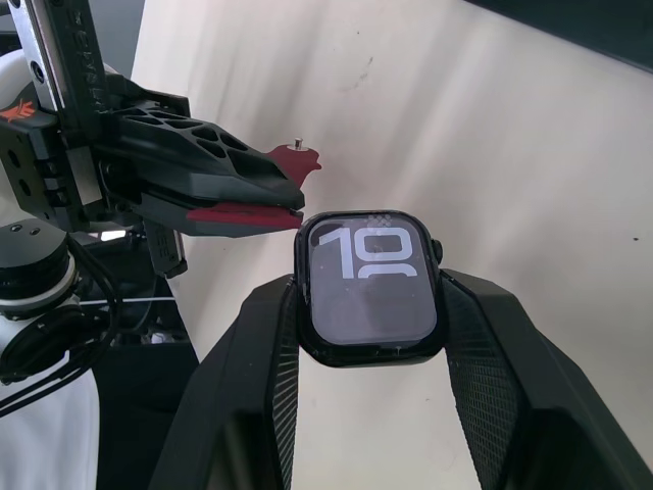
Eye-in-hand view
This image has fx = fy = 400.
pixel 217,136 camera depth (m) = 0.12
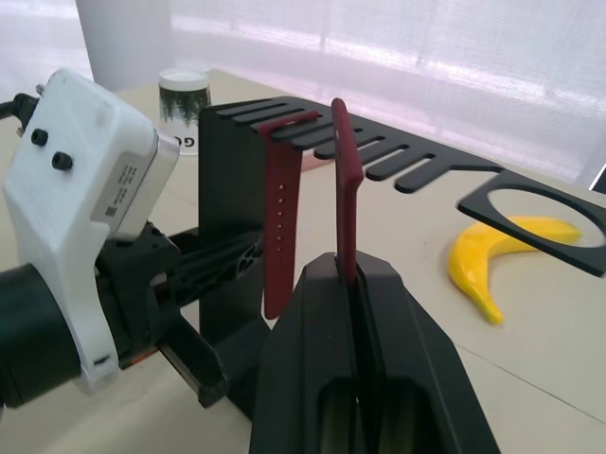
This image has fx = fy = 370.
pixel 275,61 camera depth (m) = 0.84
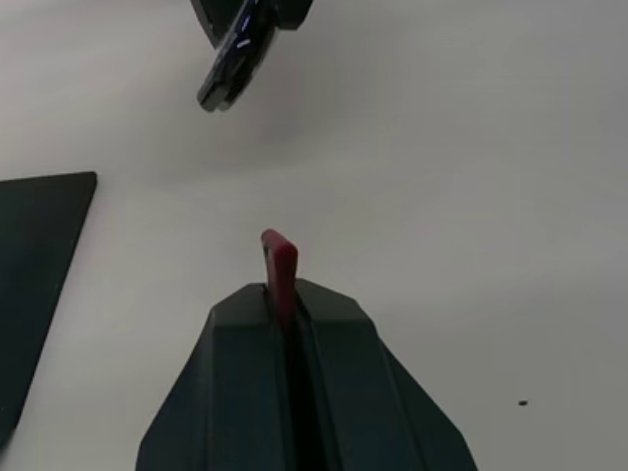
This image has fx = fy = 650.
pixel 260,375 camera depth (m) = 0.07
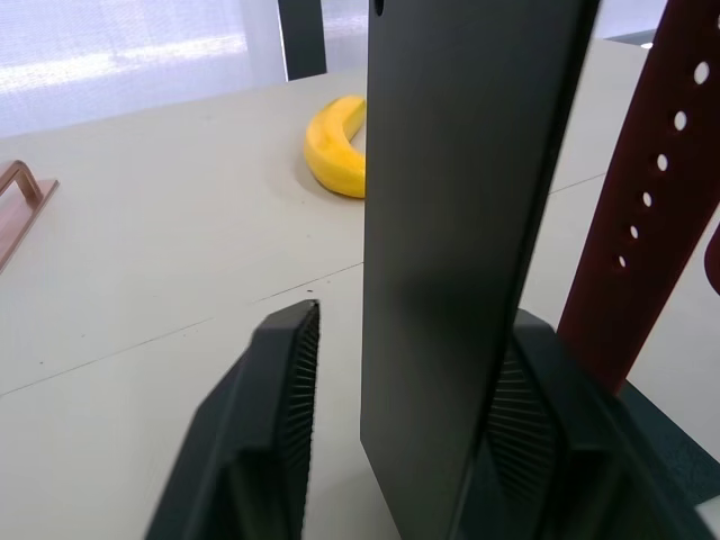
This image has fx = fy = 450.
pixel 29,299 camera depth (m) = 0.25
